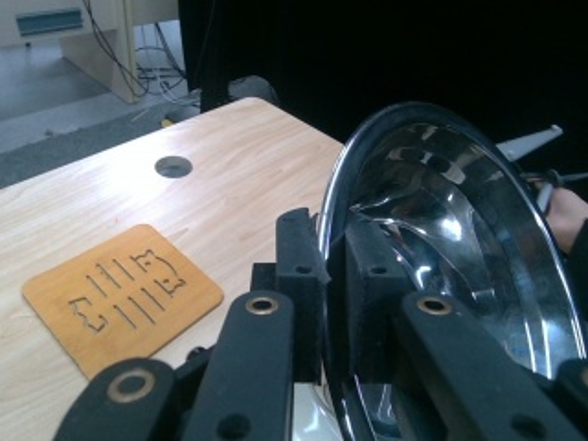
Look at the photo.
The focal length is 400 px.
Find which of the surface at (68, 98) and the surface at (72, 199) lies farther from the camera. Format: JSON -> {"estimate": "surface at (68, 98)"}
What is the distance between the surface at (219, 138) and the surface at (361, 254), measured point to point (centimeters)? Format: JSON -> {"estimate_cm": 54.9}
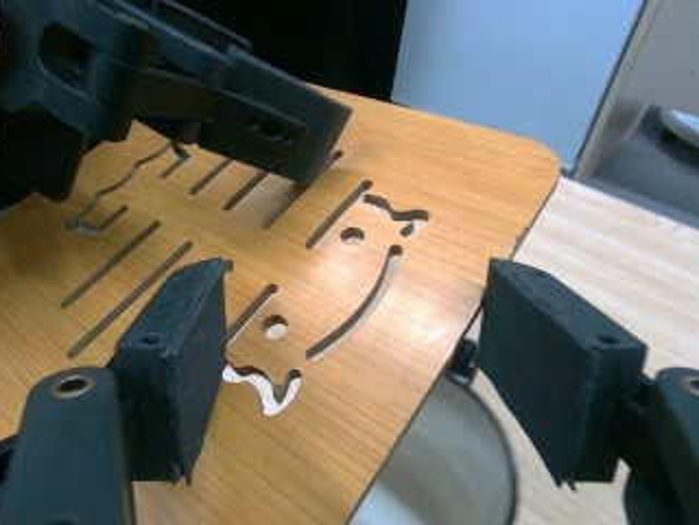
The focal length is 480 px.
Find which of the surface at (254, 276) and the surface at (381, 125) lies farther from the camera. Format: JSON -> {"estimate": "surface at (381, 125)"}
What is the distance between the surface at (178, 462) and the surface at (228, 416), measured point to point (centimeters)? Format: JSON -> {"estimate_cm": 2.0}
